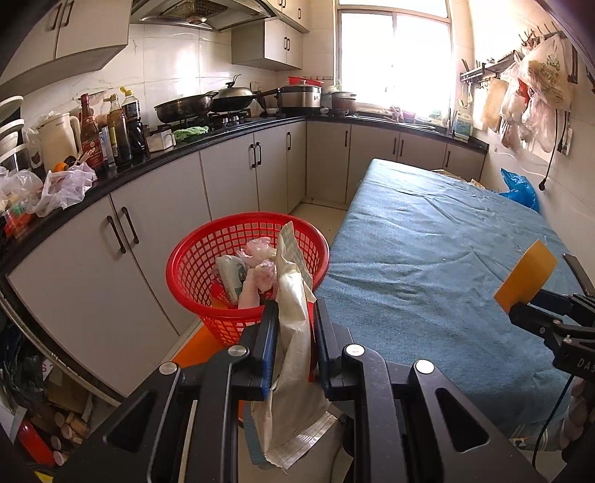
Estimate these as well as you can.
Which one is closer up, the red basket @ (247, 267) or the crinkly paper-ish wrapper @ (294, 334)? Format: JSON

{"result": "crinkly paper-ish wrapper"}

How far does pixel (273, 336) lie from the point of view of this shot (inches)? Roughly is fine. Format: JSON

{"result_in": 4}

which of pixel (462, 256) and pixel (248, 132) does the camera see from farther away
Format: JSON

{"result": "pixel (248, 132)"}

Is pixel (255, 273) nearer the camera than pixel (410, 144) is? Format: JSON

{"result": true}

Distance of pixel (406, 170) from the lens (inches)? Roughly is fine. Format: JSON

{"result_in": 24}

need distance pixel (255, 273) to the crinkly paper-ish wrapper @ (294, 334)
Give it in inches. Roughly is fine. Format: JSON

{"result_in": 8}

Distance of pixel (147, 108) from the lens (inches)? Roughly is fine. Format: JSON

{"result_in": 34}

